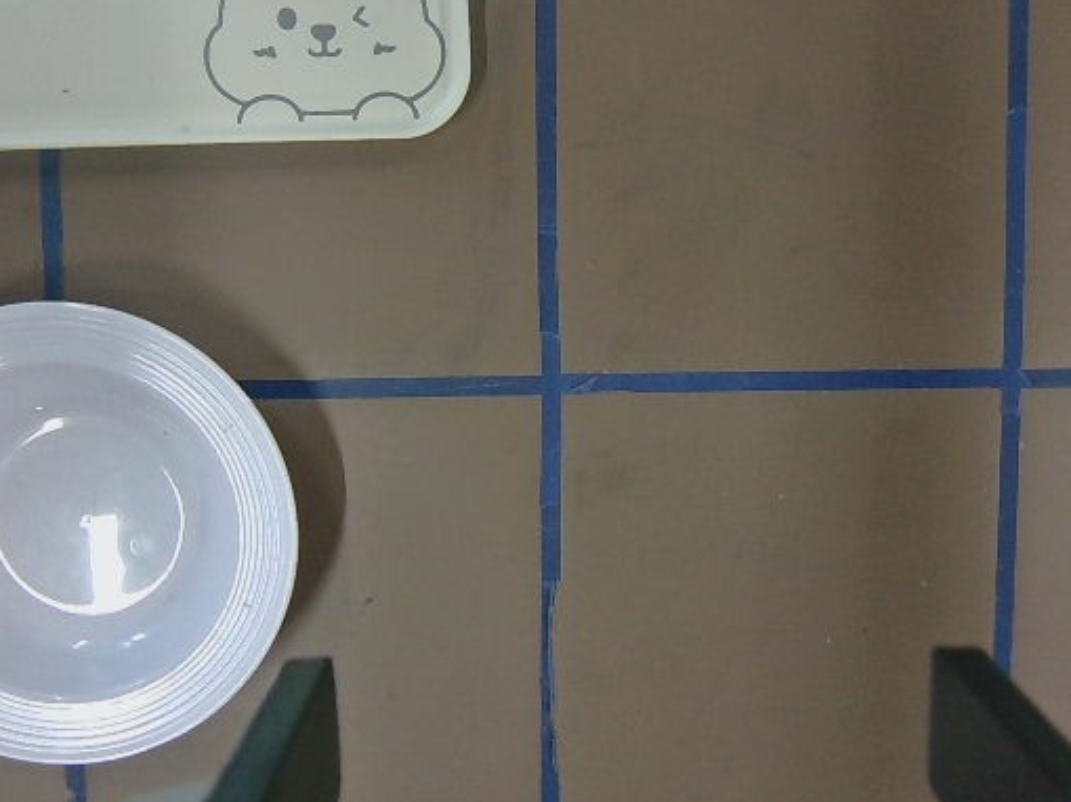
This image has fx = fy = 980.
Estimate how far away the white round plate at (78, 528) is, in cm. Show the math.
Physical size ~ 22.1 cm
Opposite edges: (88, 307), (88, 763)
Apparent size = 763 - 307 = 456 px
Distance = focal length * physical size / apparent size = 980 * 22.1 / 456 = 47.5 cm
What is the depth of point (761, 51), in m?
0.49
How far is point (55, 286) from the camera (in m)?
0.48
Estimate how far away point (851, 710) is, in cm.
51.6
